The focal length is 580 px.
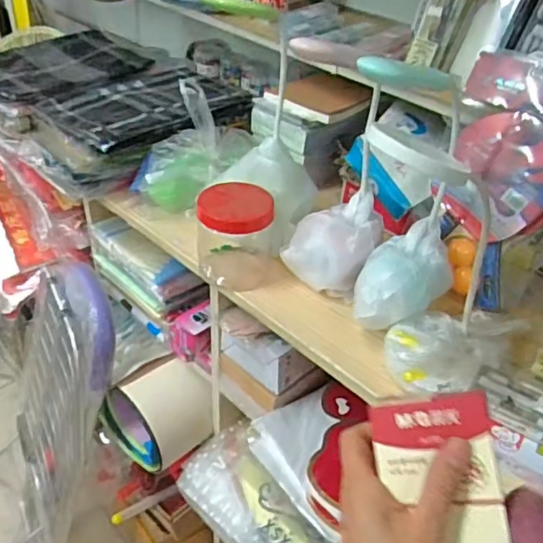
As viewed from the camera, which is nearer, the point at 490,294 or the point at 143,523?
the point at 490,294

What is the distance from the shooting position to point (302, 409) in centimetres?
92.5

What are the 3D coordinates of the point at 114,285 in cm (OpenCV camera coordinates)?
(-31.8, 2.8, 116.9)

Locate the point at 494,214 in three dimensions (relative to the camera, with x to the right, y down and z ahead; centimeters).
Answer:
(29.6, -7.6, 76.7)

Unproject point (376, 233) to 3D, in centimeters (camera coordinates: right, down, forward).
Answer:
(14.5, -5.2, 79.8)

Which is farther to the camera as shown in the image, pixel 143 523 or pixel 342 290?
pixel 143 523

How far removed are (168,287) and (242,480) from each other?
0.36m

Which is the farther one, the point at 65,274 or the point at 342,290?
the point at 65,274

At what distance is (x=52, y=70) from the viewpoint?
1.18 meters

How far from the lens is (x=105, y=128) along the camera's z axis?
3.161 ft

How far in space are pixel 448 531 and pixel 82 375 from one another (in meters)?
0.83

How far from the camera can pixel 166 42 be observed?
161.9cm

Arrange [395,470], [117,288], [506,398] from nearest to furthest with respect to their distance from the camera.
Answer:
[395,470]
[506,398]
[117,288]

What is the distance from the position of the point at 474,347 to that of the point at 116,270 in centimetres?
71.2

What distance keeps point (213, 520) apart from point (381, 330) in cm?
48.7

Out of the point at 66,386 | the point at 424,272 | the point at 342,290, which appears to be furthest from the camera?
the point at 66,386

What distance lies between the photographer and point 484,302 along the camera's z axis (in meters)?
0.79

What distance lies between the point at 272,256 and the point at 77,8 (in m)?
1.51

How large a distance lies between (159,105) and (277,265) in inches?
17.09

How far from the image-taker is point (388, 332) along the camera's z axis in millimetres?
718

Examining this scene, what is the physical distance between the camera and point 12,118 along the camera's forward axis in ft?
3.61

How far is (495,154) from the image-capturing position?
75.5cm

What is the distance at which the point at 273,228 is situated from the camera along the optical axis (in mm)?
824
